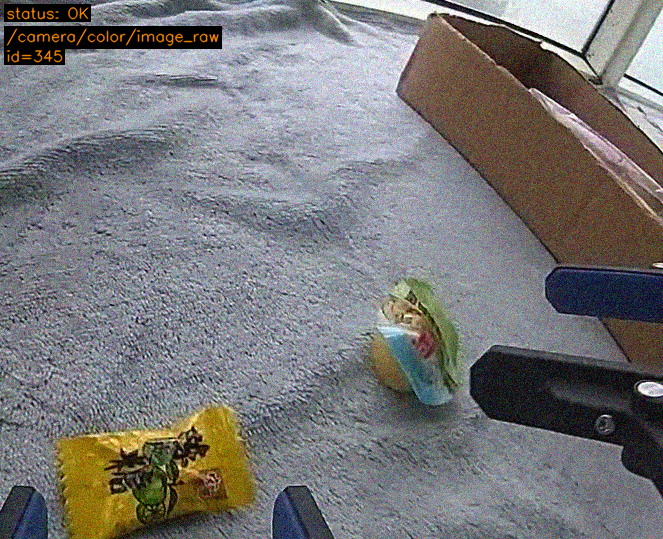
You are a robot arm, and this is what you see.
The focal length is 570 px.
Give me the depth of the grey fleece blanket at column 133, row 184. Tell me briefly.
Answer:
Maybe 202 mm.
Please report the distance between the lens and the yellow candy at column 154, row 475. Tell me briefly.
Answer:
Depth: 122 mm.
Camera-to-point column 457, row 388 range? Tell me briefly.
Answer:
Looks like 193 mm.
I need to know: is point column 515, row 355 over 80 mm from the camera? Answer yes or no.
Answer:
Yes.
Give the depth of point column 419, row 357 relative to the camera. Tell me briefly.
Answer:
173 mm.
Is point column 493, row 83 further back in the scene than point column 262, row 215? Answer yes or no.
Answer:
Yes.
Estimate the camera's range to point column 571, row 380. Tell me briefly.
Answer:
Looks like 117 mm.
